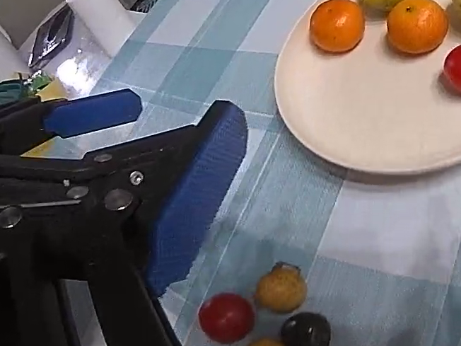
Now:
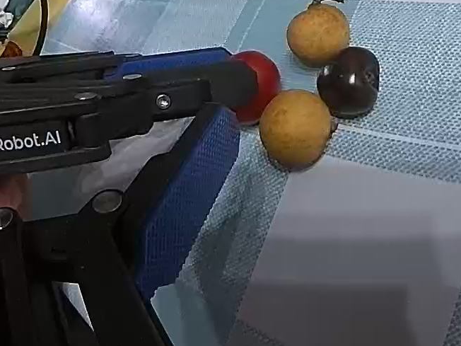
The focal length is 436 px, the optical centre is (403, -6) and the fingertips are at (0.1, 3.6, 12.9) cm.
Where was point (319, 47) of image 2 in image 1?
[283, 304]
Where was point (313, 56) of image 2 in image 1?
[278, 308]
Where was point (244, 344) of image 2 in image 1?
out of view
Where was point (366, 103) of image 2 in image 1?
out of view
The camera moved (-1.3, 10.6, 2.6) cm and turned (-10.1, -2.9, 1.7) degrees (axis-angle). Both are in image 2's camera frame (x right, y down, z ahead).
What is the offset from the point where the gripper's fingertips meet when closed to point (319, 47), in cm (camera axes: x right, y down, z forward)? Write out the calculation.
Match in image 1: (283, 304)
Lens distortion: too large to triangulate
Depth: about 17.8 cm
Right of the camera = (x - centre x) * depth / focal length = (319 - 403) * 17.8 / 436 = -3.4 cm
Down from the camera = (y - centre y) * depth / focal length = (47 - (-6)) * 17.8 / 436 = 2.2 cm
From the fingertips = (right, down, depth) - fingertips = (-3.4, 2.2, 17.8) - (0.1, 3.6, 12.9) = (-3.5, -1.4, 4.9) cm
Between the fingers? no
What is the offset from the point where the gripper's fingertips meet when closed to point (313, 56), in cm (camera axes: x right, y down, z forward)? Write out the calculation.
Match in image 1: (278, 308)
Lens distortion: too large to triangulate
Depth: about 18.0 cm
Right of the camera = (x - centre x) * depth / focal length = (313 - 403) * 18.0 / 436 = -3.7 cm
Down from the camera = (y - centre y) * depth / focal length = (56 - (-6)) * 18.0 / 436 = 2.6 cm
From the fingertips = (right, down, depth) - fingertips = (-3.7, 2.6, 18.0) - (0.1, 3.6, 12.9) = (-3.8, -1.0, 5.1) cm
Between the fingers? no
